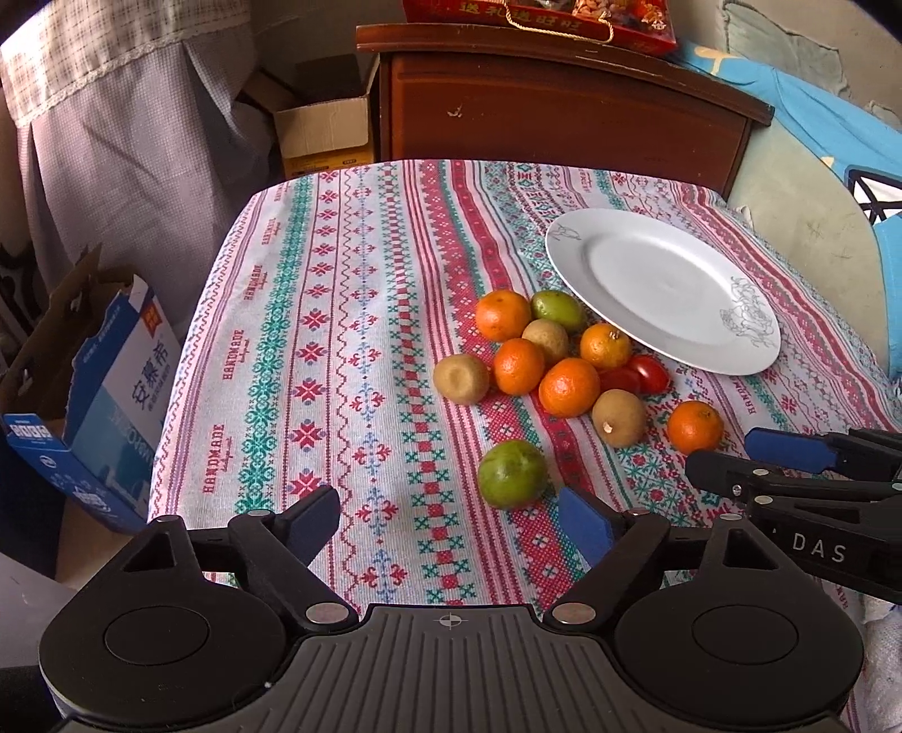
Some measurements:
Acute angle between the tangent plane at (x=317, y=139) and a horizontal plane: 85 deg
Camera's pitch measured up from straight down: 42 deg
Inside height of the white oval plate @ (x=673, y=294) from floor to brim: 1.3 cm
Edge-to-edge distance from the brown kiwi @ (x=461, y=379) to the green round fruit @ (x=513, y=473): 4.0 cm
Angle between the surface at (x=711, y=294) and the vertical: 89 deg
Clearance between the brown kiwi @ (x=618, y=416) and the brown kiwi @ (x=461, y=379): 5.3 cm
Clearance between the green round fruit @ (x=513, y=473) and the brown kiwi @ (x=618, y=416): 4.5 cm
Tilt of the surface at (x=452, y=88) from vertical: 1 deg
